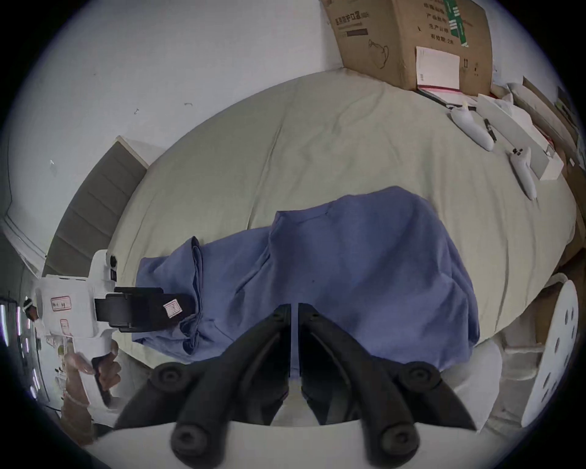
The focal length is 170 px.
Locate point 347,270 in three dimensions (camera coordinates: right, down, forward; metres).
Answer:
(0.054, 0.035, 0.165)

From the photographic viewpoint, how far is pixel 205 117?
83.0 cm

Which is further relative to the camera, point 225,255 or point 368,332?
point 225,255

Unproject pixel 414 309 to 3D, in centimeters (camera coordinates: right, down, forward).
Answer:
(11.0, 6.8, 12.2)

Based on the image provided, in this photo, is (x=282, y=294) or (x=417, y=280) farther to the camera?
(x=282, y=294)

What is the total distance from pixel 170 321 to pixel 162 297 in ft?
0.10

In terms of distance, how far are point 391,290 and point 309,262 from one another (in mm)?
86

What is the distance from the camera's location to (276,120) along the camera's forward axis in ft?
1.32

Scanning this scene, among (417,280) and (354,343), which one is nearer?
(354,343)

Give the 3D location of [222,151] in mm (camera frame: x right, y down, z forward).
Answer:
(-194, -229, 415)

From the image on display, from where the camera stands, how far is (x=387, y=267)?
154mm

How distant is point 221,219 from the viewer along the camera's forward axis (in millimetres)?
267

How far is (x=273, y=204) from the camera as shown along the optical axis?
0.794 feet

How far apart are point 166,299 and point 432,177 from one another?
377 mm

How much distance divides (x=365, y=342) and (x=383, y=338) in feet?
0.06

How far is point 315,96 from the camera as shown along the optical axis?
0.43 metres

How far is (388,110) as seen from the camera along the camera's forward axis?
0.28 meters

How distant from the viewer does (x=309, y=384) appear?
0.07m

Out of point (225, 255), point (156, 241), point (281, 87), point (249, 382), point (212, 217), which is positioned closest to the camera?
point (249, 382)

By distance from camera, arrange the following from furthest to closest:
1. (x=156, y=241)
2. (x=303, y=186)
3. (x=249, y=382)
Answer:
(x=156, y=241) → (x=303, y=186) → (x=249, y=382)

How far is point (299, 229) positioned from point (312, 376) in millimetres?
148

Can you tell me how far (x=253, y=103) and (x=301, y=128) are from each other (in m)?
0.50

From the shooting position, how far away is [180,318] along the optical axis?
167mm
